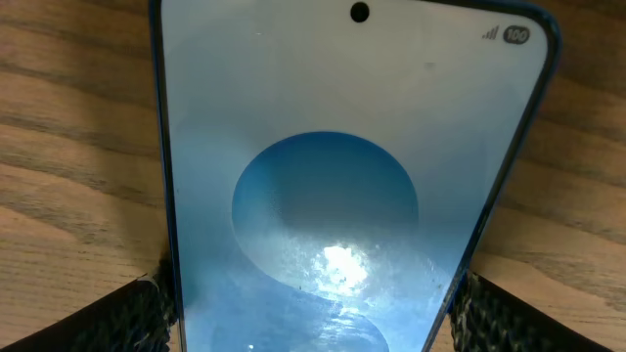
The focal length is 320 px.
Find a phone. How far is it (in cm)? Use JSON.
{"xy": [348, 106], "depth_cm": 6.5}
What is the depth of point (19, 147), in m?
0.08
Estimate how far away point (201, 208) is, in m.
0.08
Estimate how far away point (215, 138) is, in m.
0.07
